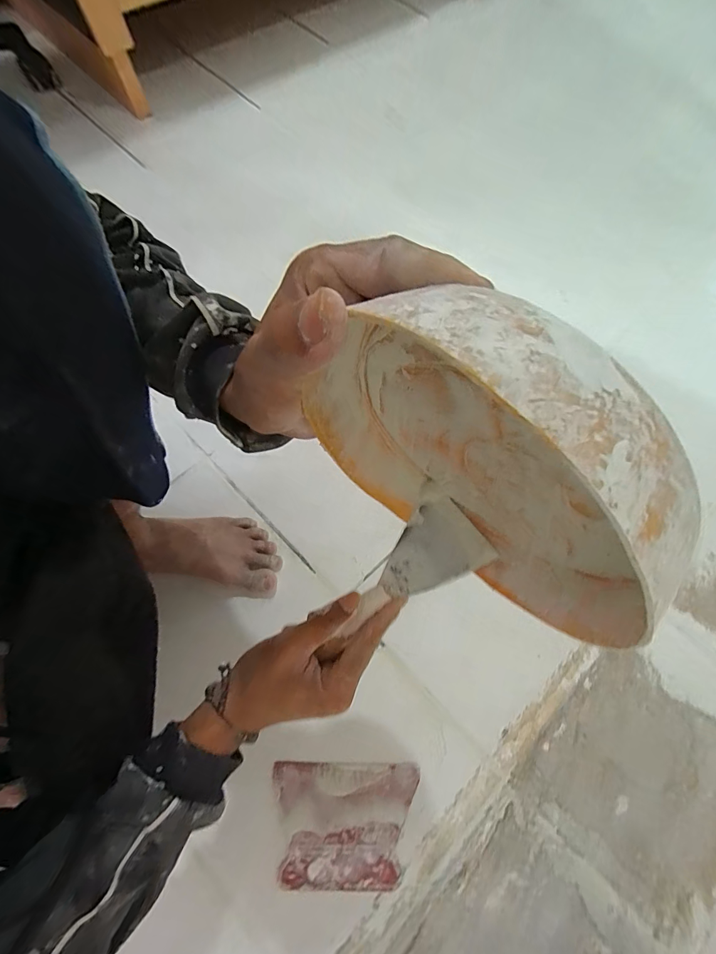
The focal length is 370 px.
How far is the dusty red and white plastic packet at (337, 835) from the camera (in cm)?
43.2
